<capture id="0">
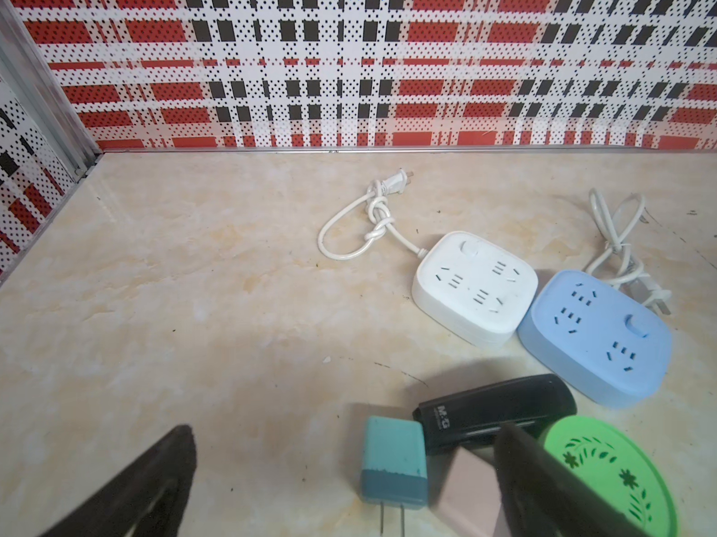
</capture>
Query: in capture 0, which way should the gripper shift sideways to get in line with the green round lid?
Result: right
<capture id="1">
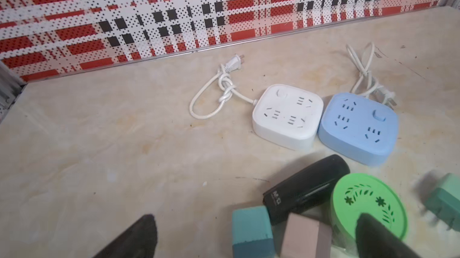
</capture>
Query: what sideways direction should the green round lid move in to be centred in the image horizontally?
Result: left
